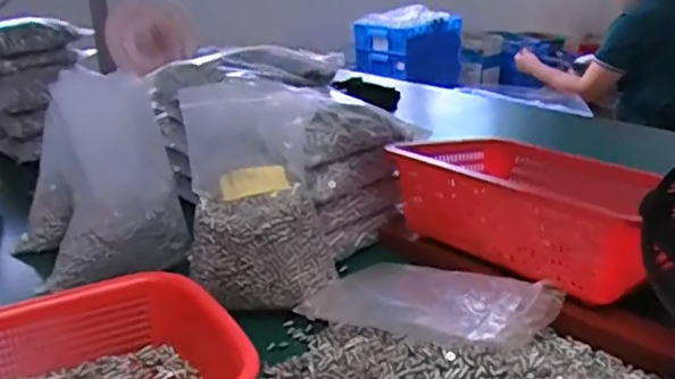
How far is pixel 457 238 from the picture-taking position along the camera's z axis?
2.695 feet

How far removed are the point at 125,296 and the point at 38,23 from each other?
67.4cm

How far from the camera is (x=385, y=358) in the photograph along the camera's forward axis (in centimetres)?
57.2

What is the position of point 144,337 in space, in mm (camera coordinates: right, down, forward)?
(-171, 131, 613)

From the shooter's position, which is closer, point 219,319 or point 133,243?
point 219,319

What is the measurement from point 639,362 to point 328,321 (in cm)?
26.9

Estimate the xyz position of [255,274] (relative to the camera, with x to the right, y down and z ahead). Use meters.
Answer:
(-0.076, 0.078, 0.639)

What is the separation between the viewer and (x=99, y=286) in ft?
1.916

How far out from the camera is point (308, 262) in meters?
0.655

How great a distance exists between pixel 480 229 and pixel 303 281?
0.873 ft

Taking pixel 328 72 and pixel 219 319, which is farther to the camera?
pixel 328 72

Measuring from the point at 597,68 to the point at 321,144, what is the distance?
1980 millimetres

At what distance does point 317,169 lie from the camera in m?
0.726

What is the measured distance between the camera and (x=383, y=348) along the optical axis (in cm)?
58.6

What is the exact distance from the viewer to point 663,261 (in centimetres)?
51.7

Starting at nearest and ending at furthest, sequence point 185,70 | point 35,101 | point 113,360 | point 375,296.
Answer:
point 113,360 → point 375,296 → point 185,70 → point 35,101

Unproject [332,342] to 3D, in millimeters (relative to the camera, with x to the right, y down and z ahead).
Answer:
(-5, 137, 619)

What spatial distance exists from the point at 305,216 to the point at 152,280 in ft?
0.488

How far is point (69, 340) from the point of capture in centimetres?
58.0

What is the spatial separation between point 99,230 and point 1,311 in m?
0.168

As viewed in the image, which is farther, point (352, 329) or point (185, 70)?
point (185, 70)

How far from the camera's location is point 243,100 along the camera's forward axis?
68.0cm

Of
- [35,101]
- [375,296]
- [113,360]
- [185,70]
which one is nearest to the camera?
[113,360]
